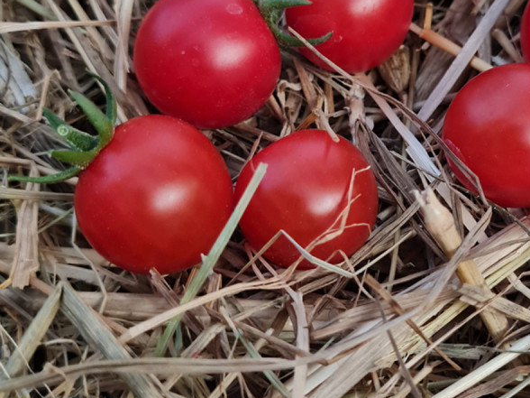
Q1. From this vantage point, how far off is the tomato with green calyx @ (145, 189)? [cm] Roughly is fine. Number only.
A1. 16

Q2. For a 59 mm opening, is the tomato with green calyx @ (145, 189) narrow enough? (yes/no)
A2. yes

